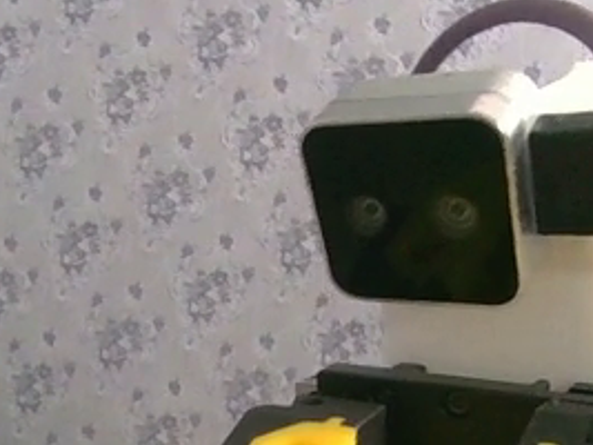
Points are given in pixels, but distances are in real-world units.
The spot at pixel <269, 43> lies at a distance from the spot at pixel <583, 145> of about 55 cm.
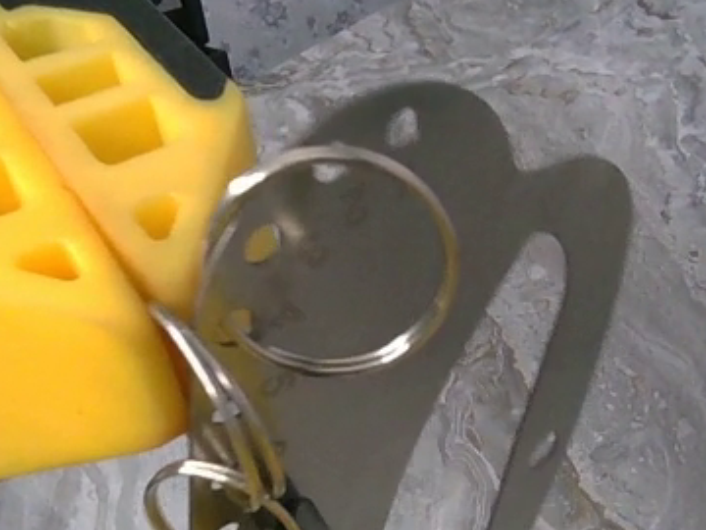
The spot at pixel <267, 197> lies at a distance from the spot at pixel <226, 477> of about 3 cm.
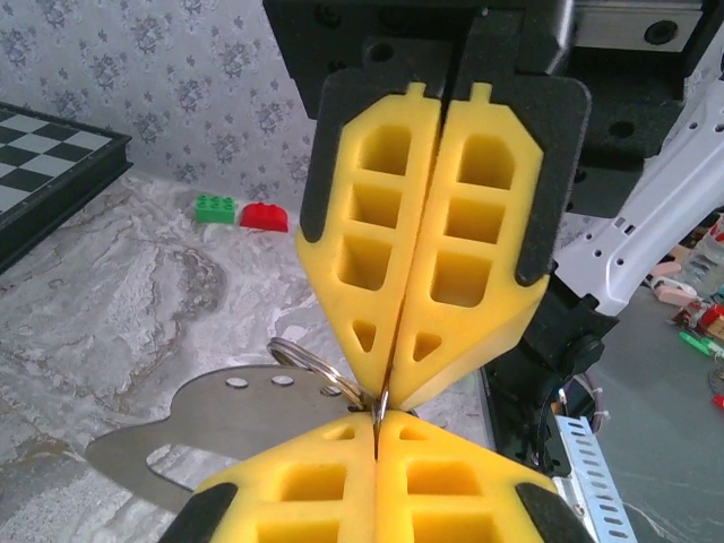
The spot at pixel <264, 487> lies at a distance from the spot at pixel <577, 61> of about 11 cm.
